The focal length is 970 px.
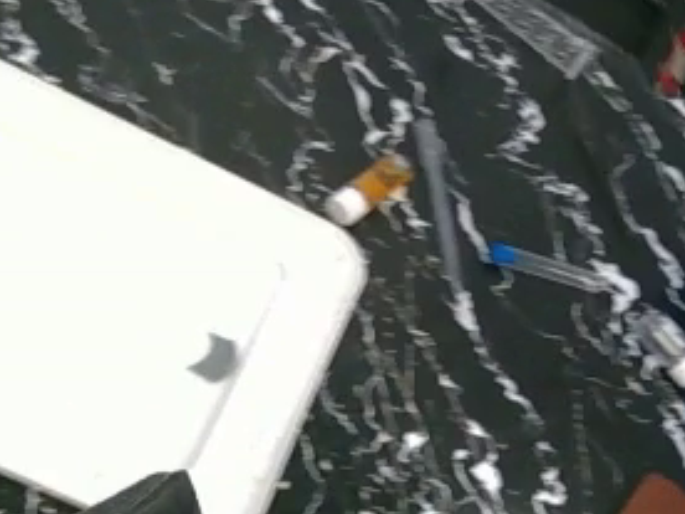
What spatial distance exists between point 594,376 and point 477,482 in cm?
12.1

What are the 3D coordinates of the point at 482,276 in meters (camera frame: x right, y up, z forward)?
(0.093, -0.013, 0.633)

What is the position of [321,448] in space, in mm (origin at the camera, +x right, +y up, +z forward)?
(-11, -107, 536)

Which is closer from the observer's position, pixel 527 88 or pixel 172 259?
pixel 172 259

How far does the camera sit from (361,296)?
1.966 feet

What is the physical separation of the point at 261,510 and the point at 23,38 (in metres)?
0.332

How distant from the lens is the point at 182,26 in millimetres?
676

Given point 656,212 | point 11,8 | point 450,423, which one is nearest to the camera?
point 450,423

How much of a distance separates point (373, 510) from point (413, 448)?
0.152 ft

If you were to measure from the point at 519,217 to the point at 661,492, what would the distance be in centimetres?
21.3

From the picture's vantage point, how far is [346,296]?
0.579 m

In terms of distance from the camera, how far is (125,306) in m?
0.547

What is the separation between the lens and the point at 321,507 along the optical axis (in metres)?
0.517

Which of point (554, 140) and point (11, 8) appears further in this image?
point (554, 140)

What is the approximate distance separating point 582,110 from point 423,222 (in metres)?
0.192

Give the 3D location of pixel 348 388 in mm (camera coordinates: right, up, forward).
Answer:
(4, -77, 562)

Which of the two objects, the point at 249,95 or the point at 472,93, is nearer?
the point at 249,95

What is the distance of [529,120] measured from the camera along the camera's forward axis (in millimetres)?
728

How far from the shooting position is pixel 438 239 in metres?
0.640

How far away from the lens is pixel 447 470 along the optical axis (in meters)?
0.549

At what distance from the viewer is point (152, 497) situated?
0.428 ft

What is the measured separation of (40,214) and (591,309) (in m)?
0.349

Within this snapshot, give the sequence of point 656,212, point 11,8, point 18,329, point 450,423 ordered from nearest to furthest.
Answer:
point 18,329 < point 450,423 < point 11,8 < point 656,212
